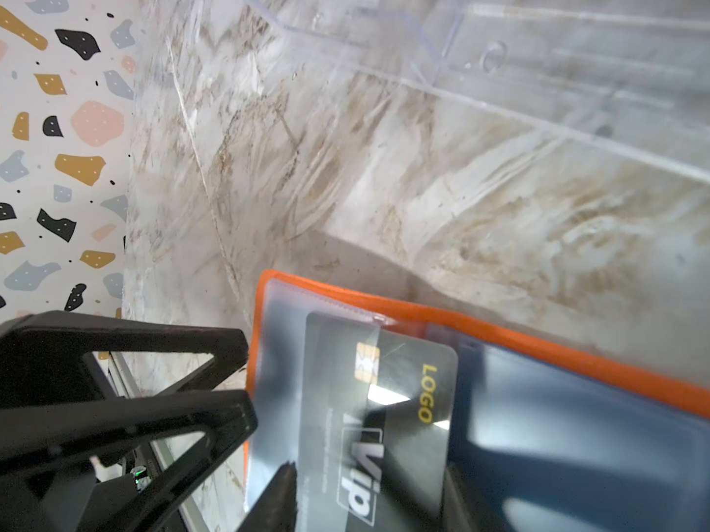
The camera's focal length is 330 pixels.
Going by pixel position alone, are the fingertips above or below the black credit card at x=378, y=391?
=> below
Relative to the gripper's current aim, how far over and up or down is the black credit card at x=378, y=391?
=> 0.003 m right, 0.020 m up
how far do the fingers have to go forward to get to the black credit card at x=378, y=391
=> 0.012 m
